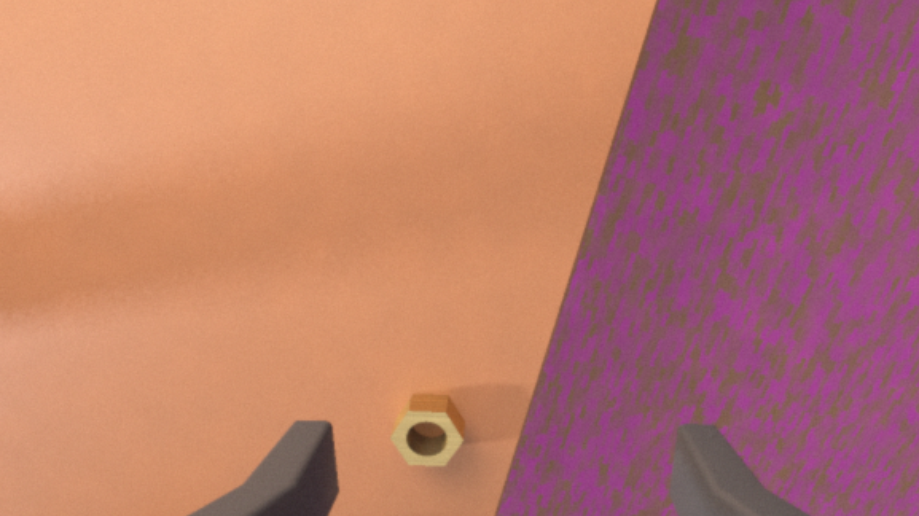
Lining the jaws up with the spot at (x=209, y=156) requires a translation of 131 mm left and 66 mm up.
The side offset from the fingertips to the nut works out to 41 mm left.
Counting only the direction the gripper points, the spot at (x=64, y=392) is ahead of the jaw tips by 134 mm.
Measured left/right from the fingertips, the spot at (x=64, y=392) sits 228 mm left.
